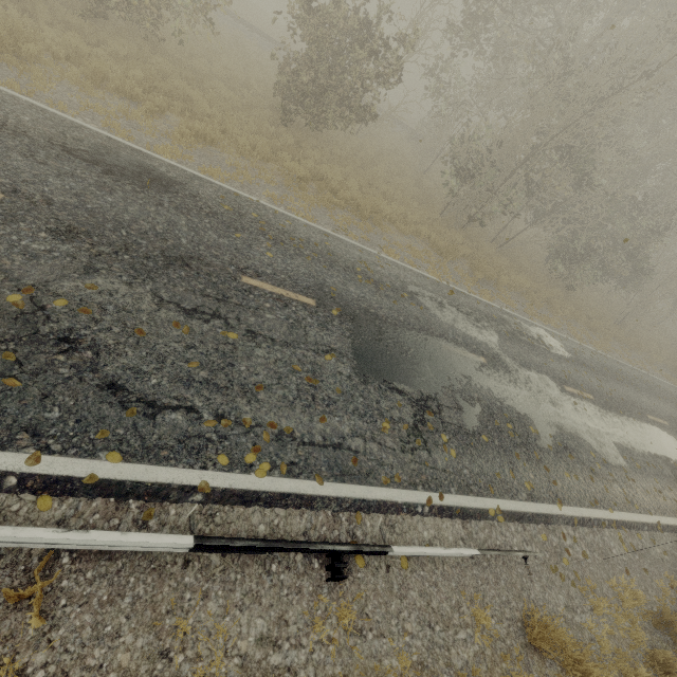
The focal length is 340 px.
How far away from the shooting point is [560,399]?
9648mm

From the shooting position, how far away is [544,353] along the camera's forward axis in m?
11.4

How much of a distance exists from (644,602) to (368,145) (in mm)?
20593

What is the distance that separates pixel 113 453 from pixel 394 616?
3730mm

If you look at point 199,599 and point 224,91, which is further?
point 224,91

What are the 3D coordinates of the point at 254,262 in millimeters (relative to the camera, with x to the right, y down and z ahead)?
(-1690, -1520, 6801)

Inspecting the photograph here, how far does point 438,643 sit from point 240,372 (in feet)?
13.9

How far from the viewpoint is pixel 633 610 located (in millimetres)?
6027

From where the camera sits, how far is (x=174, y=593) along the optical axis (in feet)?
10.6

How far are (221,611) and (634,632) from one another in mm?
6880

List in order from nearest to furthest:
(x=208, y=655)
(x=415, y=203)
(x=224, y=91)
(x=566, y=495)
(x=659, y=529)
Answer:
(x=208, y=655) → (x=566, y=495) → (x=659, y=529) → (x=224, y=91) → (x=415, y=203)

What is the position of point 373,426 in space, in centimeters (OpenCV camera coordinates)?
(58, 145, 557)

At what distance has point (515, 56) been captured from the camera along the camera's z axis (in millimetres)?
15797

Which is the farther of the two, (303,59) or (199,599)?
(303,59)

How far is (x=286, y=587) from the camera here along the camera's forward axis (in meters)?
3.71

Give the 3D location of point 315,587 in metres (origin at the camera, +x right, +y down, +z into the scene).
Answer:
(-0.26, 2.83, 3.85)

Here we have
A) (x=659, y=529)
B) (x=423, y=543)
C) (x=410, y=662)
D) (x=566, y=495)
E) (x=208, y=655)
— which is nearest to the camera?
(x=208, y=655)

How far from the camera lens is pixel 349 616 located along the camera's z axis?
3646 mm

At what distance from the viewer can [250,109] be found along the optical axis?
13086 mm

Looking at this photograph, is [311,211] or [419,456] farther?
[311,211]

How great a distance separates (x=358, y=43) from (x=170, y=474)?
14.8m

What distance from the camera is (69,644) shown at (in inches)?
107

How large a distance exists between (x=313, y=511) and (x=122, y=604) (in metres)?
2.09
